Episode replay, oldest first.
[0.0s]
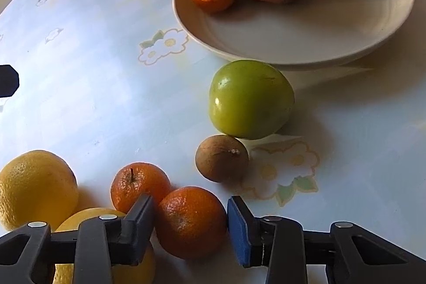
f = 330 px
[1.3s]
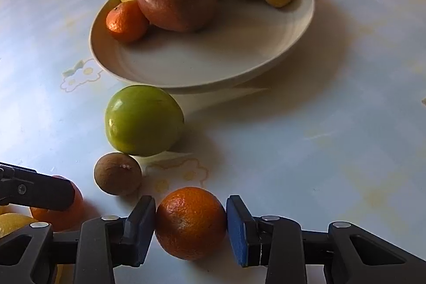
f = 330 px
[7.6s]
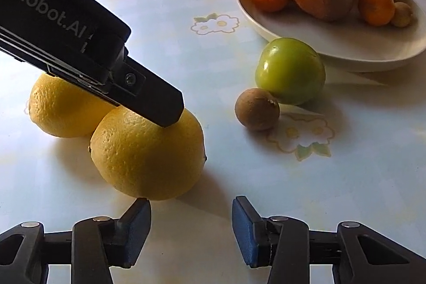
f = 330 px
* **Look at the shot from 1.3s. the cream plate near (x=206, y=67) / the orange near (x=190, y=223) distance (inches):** 6
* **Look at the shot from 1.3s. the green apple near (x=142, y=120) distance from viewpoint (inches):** 7
